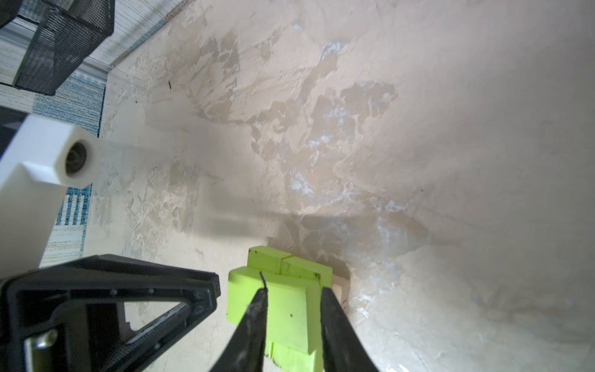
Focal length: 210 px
Which is farther out, pixel column 61, row 100 or pixel column 449, row 125? I'd go with pixel column 61, row 100.
Find the distance between pixel column 94, row 282 and the camera. Use inches. No need to be exact. Close to 4 in.
the depth at pixel column 444, row 267 in inches? No need to be exact. It's 4 in away.
Farther one, pixel column 86, row 46 or pixel column 294, row 246? Pixel column 86, row 46, I'd say.
Report the depth value at pixel column 271, row 344. Use inches. No need to be exact. About 5 in.
